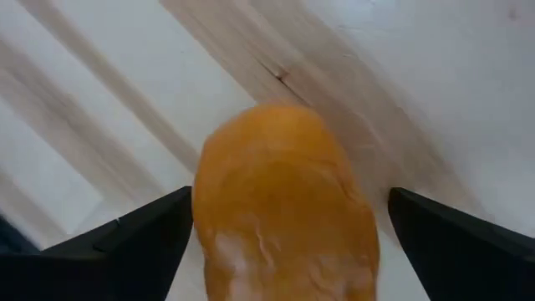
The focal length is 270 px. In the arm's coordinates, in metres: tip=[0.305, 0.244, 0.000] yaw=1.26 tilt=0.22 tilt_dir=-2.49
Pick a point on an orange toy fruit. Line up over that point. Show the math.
Orange toy fruit: at (284, 208)
Spot straight below the gripper: (294, 198)
Offset right in the picture ≈ 0.000 m
Offset up in the picture ≈ 0.010 m (measured in the arm's xy plane; from this camera angle, the point appears below the landing spot)
Picture right, in the arm's axes = (cos(yaw), sin(yaw)) = (cos(1.26), sin(1.26)) = (0.306, 0.952)
Picture up, in the arm's axes = (-sin(yaw), cos(yaw)) = (-0.952, 0.306)
Move = offset right × picture right + offset up × picture up = 0.000 × (0.306, 0.952) + 0.010 × (-0.952, 0.306) = (-0.010, 0.003) m
New position = tip + move = (0.305, 0.244) + (-0.010, 0.003) = (0.295, 0.247) m
Length of the move = √((-0.010)² + 0.003²) = 0.010 m
Lined up to begin with (within 0.02 m)? 0.010 < 0.02, so yes
